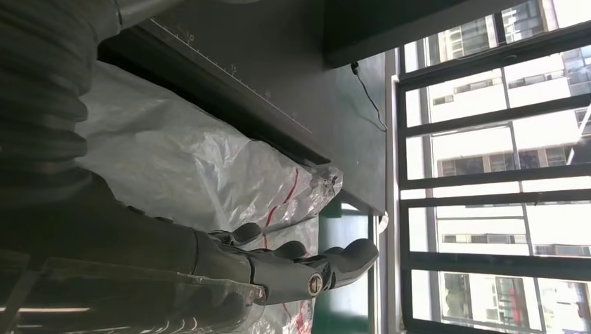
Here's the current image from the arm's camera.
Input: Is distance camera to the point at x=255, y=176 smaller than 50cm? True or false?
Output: True.
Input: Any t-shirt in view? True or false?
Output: False.
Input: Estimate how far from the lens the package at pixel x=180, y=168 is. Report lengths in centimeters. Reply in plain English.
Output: The distance from the camera to the package at pixel x=180, y=168 is 24cm.
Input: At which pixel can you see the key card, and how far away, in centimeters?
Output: I don't see the key card anywhere in the frame.
